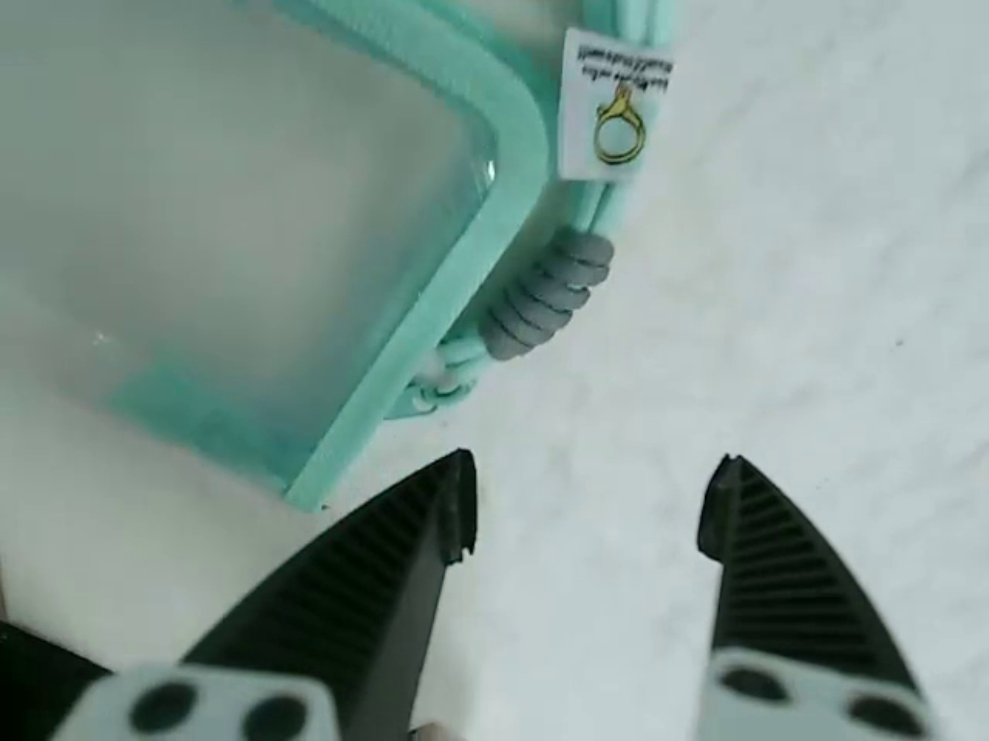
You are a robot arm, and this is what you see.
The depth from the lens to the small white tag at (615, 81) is 5.9 inches.
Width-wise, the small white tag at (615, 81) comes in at 0.8 inches.
